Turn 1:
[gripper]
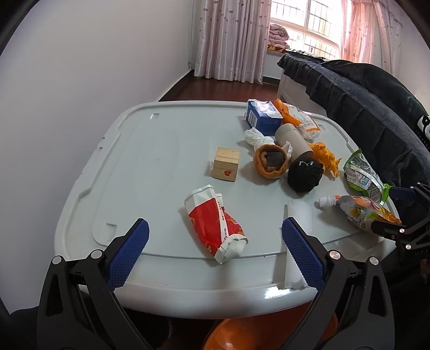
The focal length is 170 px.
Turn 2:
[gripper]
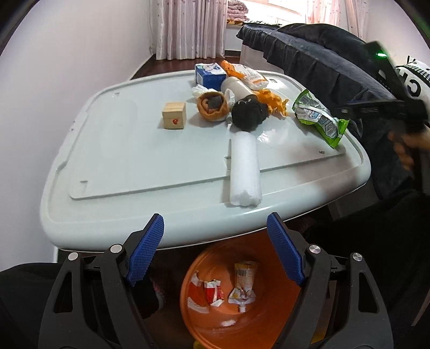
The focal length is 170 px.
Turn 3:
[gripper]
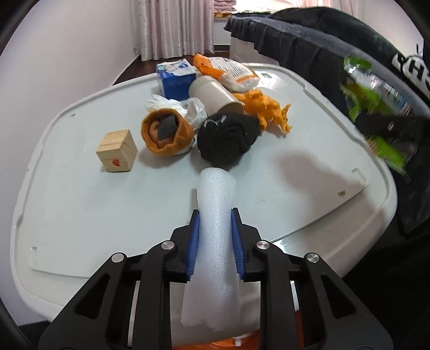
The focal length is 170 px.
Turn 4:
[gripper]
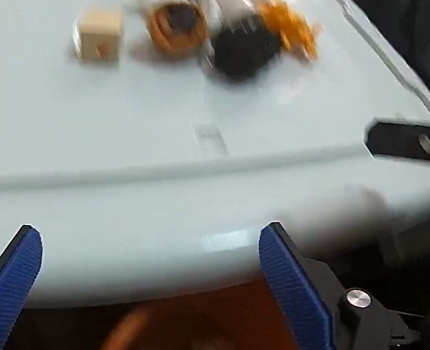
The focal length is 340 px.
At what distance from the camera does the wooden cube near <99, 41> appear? 25.2 centimeters
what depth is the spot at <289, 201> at 23.0 centimeters
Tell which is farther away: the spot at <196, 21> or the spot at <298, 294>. the spot at <196, 21>
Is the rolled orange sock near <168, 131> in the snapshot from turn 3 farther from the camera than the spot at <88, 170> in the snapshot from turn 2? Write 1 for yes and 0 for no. 0
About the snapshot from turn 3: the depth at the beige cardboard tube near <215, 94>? 19.3 centimeters
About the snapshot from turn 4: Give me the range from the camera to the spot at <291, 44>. 34.1 centimeters
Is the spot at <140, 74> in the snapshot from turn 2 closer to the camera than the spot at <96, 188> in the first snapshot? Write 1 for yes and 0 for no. 0
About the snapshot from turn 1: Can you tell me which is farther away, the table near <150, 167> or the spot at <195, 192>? the table near <150, 167>
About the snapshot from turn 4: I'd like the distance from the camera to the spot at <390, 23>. 45.7 centimeters
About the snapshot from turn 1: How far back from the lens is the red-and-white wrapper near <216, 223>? 16.2 centimeters
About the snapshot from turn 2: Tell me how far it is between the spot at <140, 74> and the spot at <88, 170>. 146.3 centimeters
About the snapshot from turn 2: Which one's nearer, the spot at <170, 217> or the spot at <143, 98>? the spot at <170, 217>
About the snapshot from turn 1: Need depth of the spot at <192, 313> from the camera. 12.2 centimeters
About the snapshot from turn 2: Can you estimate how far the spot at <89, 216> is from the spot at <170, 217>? 11.4 centimeters
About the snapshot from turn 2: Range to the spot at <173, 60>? 159.2 centimeters
